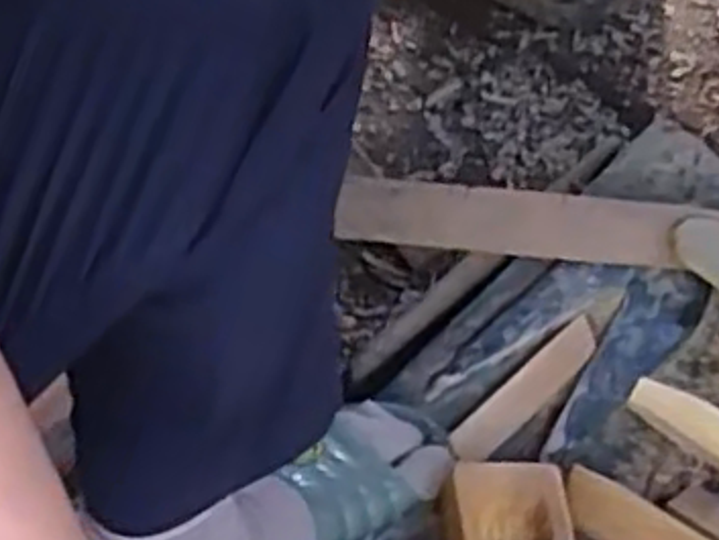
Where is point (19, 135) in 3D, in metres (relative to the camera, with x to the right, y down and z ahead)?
(-0.102, -0.041, 0.356)

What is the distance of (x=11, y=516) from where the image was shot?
322mm

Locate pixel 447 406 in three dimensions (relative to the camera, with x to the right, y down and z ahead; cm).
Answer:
(5.8, 8.9, 76.6)

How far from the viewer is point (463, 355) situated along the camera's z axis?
0.770m

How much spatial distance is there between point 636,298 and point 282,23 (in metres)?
0.512

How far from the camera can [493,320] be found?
30.91 inches

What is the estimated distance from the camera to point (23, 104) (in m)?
0.351

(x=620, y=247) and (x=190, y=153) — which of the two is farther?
(x=620, y=247)

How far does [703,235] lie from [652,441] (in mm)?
154

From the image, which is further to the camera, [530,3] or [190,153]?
[530,3]

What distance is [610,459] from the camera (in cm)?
75.2

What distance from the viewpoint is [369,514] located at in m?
0.670

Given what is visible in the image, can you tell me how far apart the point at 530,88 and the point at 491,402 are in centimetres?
110.0

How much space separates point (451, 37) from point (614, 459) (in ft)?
3.961

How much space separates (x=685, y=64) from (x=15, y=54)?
160.6 centimetres

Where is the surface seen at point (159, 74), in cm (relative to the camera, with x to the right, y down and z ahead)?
(-6.0, -5.9, 35.5)

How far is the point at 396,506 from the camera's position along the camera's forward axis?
0.688m

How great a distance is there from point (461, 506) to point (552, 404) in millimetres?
126

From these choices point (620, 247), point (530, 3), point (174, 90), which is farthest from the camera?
point (530, 3)

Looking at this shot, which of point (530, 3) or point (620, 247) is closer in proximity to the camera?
point (620, 247)

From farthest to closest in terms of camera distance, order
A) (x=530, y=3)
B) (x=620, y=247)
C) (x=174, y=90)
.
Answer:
(x=530, y=3)
(x=620, y=247)
(x=174, y=90)

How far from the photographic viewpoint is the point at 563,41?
5.962 ft

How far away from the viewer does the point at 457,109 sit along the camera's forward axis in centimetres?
177.7
